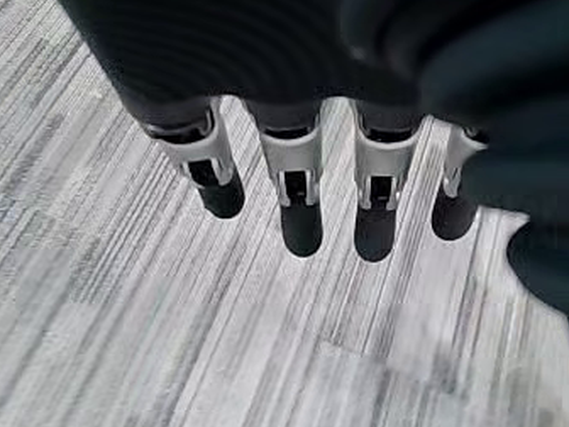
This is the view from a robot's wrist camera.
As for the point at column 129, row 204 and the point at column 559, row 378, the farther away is the point at column 559, row 378.
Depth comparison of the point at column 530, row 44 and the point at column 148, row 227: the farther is the point at column 148, row 227.
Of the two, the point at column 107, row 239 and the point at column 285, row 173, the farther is the point at column 107, row 239.
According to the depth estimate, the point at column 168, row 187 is 677 mm from the camera.
